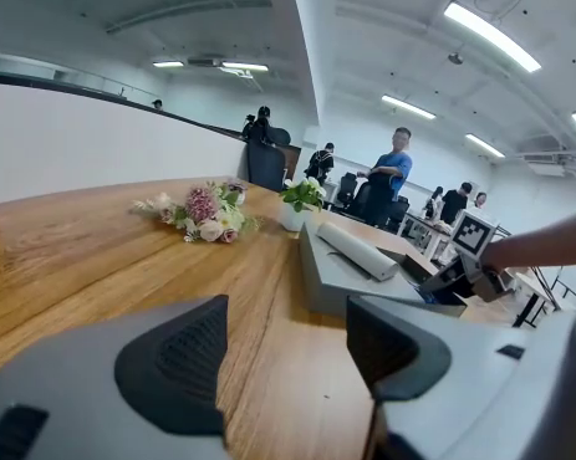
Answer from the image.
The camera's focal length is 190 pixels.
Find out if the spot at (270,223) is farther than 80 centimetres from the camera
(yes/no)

No.

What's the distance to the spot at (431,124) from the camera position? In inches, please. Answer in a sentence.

In this image, the depth of the spot at (431,124) is roughly 151.1 inches.

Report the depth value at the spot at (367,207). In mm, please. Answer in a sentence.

The spot at (367,207) appears at a camera distance of 1758 millimetres.

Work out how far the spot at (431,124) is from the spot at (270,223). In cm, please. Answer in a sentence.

A straight line from the spot at (431,124) to the spot at (270,223) would be 579.9 centimetres long.

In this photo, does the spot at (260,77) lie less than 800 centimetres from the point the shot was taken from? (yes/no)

Yes.

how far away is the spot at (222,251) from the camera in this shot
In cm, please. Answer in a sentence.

The z-distance from the camera to the spot at (222,251) is 30.7 centimetres.

